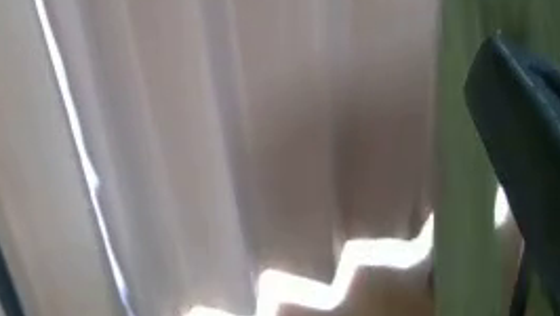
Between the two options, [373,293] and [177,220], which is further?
[373,293]

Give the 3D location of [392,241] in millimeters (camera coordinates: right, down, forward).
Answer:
(197, 153, 1355)

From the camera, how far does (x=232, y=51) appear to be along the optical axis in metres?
0.96

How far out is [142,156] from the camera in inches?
38.38

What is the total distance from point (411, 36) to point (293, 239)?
15.81 inches

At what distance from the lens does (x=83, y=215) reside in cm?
99.4

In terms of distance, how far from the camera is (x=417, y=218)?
1352 mm

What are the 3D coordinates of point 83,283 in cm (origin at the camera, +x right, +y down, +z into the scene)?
(-31.5, 19.8, 106.4)

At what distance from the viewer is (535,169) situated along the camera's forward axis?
183mm

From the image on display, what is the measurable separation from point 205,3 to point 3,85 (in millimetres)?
284

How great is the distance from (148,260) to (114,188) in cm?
16.2

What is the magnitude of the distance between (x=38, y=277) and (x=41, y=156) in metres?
0.21

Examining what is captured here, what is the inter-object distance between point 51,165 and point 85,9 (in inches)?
9.27

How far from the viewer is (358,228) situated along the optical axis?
1291 millimetres

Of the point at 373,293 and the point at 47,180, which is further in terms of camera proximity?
the point at 373,293

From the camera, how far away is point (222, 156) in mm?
1059

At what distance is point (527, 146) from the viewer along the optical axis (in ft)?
0.61

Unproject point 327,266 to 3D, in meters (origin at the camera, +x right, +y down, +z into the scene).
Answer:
(0.075, 0.197, 1.314)

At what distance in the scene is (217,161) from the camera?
1056mm

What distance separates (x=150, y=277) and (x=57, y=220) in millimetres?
210
